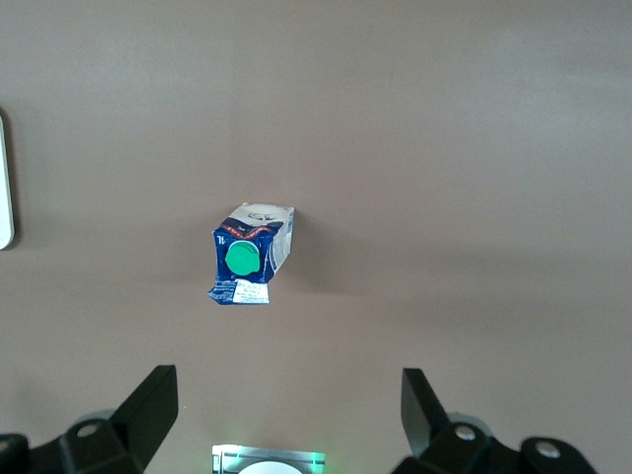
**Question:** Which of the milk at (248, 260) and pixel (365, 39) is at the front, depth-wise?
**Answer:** the milk at (248, 260)

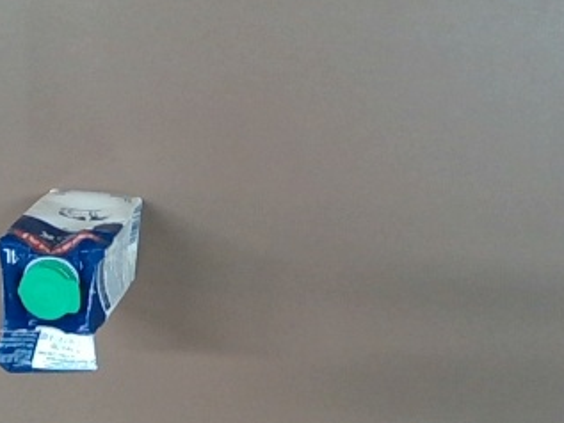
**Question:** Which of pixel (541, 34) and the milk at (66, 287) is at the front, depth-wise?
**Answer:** the milk at (66, 287)

